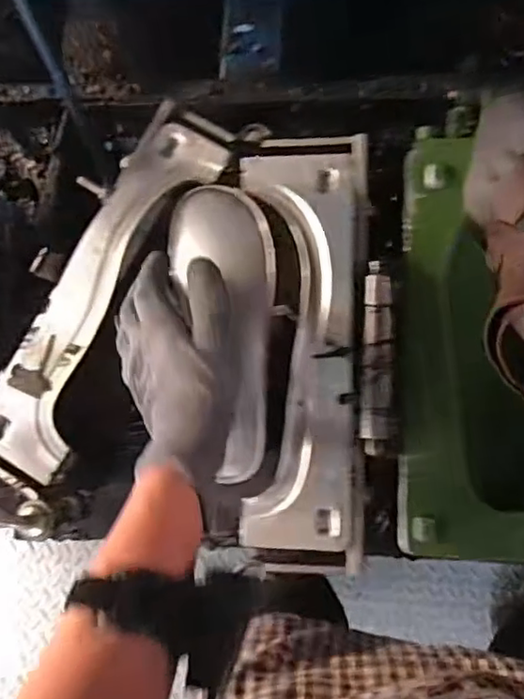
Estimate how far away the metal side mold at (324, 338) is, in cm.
54.3
